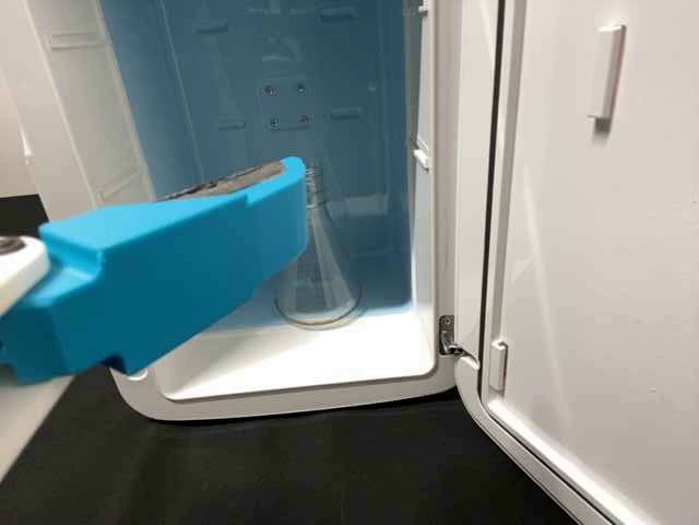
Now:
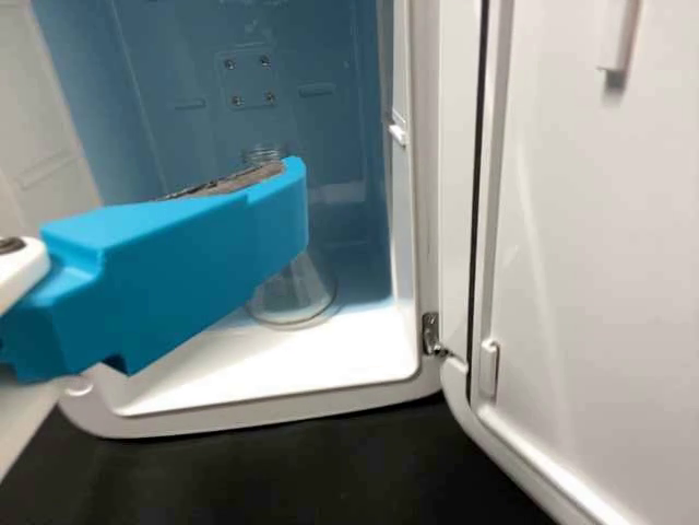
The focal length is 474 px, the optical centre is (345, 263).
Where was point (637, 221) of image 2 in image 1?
[620, 240]
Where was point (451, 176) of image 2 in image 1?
[467, 197]
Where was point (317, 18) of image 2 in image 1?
[349, 49]
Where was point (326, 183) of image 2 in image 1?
[349, 195]
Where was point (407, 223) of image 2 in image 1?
[428, 236]
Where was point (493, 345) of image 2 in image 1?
[502, 344]
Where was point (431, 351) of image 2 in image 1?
[447, 350]
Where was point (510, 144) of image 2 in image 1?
[518, 172]
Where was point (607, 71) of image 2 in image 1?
[596, 118]
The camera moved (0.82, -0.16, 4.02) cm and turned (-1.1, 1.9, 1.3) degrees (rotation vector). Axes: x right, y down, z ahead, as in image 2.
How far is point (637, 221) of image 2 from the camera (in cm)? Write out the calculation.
Same point in image 1: (620, 240)
Lens distortion: small
Corrected for the turn = (620, 240) rotated by (1.1, -1.9, -1.3) degrees = (599, 225)
Disparity in x = 599 - 637 = -38 px
Pixels from centre = 599 - 345 = 254 px
Depth = (focal length * move right - pixels from centre * move ahead) / disparity = (474 * 0.82 - 254 * 4.02) / (-38) = (388.68 - 1021.08) / (-38) = -632.4 / (-38) = 16.6 cm
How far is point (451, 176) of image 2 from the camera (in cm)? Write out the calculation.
Same point in image 1: (467, 197)
Lens distortion: small
Corrected for the turn = (467, 197) rotated by (1.1, -1.9, -1.3) degrees = (449, 186)
Disparity in y = 186 - 176 = 10 px
Pixels from centre = 186 - 263 = -77 px
Depth = (focal length * move down - pixels from centre * move ahead) / disparity = (474 * (-0.16) - (-77) * 4.02) / 10 = (-75.84 - (-309.54)) / 10 = 233.7 / 10 = 23.4 cm
